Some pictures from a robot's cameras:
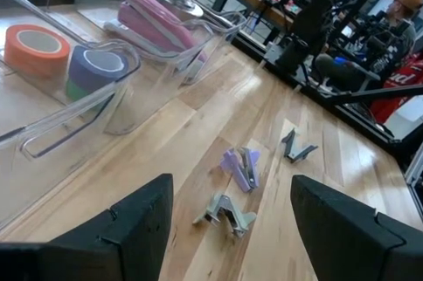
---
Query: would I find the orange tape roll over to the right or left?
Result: Left.
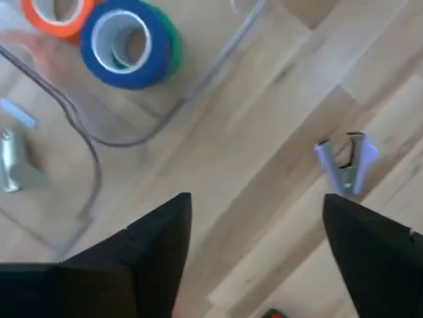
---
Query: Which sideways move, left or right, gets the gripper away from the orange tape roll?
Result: Right.
